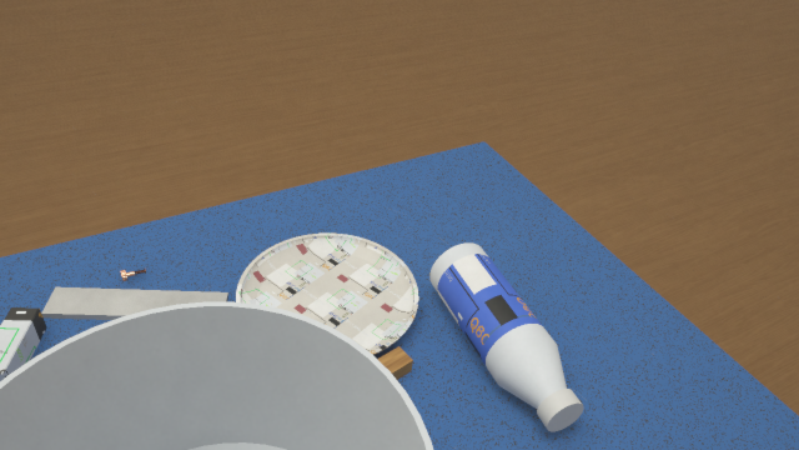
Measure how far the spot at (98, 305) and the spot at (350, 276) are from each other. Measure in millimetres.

208

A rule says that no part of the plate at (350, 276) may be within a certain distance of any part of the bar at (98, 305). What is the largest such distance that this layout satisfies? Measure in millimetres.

11

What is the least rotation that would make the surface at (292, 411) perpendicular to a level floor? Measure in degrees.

3

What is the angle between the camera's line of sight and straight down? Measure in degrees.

51

